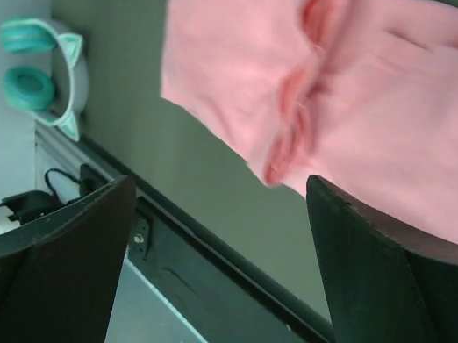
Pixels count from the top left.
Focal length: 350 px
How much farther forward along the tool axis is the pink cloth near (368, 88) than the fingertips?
In the gripper's forward direction, the gap from the tips to the pink cloth near (368, 88) measures 107 mm.
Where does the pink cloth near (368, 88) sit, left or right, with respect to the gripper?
To grasp the pink cloth near (368, 88), the jaws have to slide right.
